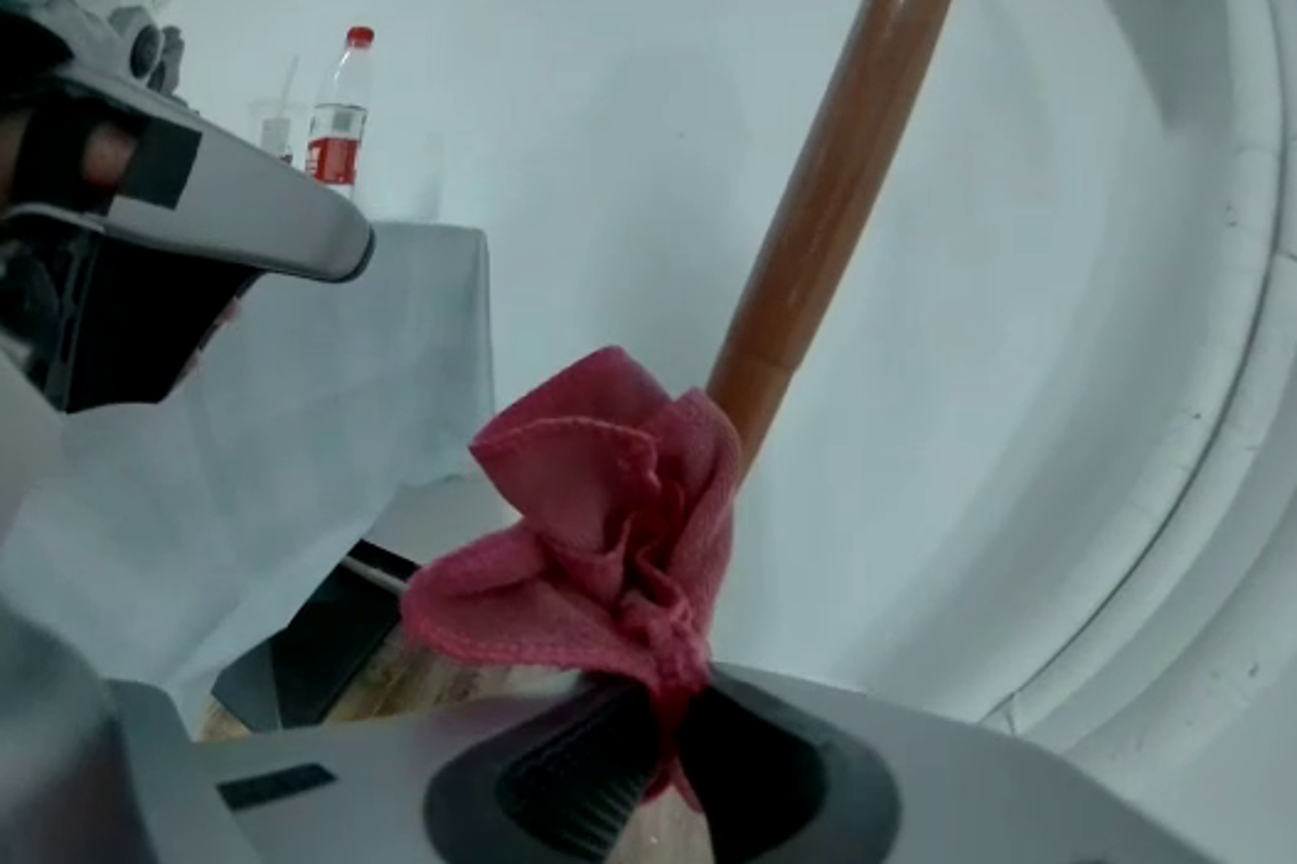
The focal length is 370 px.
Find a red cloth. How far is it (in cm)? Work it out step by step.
Pixel: (623, 478)
Edge pixels: (544, 666), (652, 381)
Apparent size = sqrt((652 - 544)**2 + (666 - 381)**2) = 305 px
Real size ~ 8.2 cm
Distance = focal length * real size / apparent size = 370 * 8.2 / 305 = 9.9 cm
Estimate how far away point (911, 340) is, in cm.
32.6
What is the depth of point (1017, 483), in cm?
36.3
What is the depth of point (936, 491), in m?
0.39
